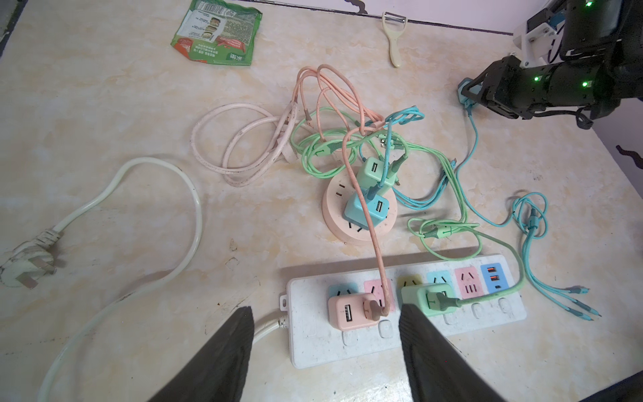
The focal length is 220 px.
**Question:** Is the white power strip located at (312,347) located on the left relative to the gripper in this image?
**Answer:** Yes.

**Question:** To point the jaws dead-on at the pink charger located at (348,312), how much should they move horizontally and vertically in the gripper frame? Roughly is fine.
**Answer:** The sideways and vertical offset from the gripper's axis to the pink charger located at (348,312) is 2 cm right and 9 cm down.

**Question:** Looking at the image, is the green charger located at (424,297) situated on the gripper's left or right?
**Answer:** Easy: right.

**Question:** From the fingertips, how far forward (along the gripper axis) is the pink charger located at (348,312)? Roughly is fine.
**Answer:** The pink charger located at (348,312): 7 cm.

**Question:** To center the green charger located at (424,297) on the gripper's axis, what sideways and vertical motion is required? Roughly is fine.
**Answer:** The sideways and vertical offset from the gripper's axis to the green charger located at (424,297) is 10 cm right and 10 cm down.

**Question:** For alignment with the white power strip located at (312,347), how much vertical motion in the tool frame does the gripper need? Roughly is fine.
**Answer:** Moving 14 cm down aligns it.

